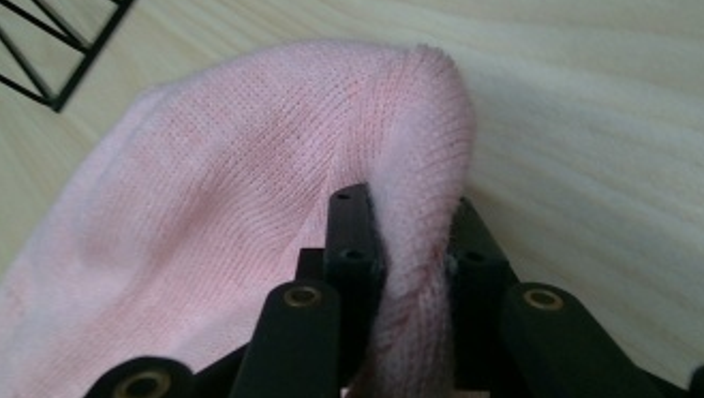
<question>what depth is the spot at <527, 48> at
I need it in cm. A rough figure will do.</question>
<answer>13</answer>
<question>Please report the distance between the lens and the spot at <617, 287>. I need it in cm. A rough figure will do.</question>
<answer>11</answer>
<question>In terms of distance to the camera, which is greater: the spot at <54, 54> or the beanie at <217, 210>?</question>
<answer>spot at <54, 54></answer>
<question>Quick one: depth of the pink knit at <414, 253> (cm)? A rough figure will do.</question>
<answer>8</answer>
